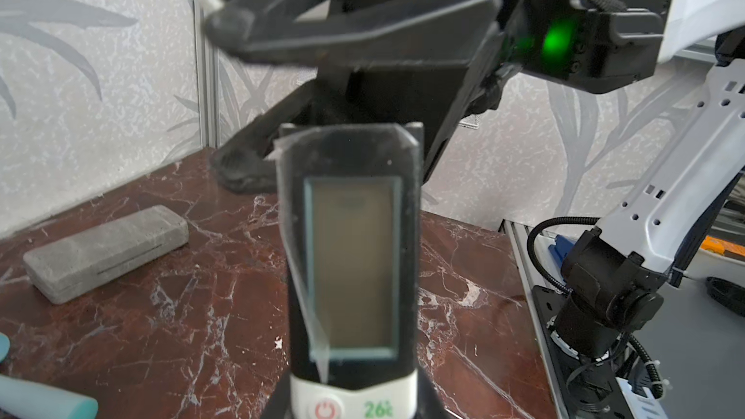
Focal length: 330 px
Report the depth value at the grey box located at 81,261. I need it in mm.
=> I'd estimate 368 millimeters.
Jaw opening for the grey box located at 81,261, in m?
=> Probably around 0.071 meters.
